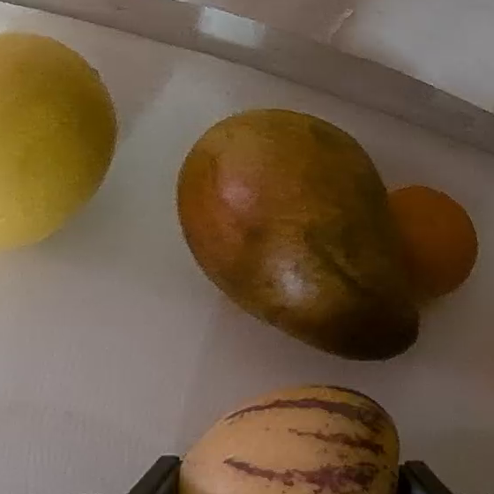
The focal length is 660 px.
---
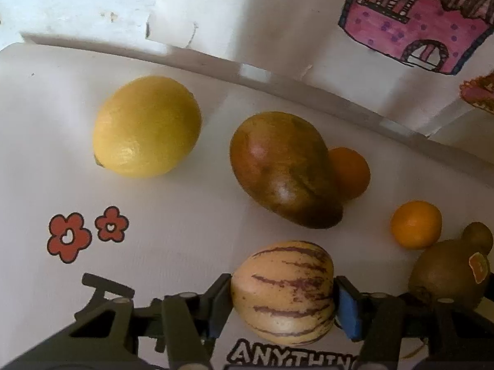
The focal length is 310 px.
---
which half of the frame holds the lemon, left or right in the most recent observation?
Left
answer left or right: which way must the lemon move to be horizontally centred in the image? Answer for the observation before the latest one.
Right
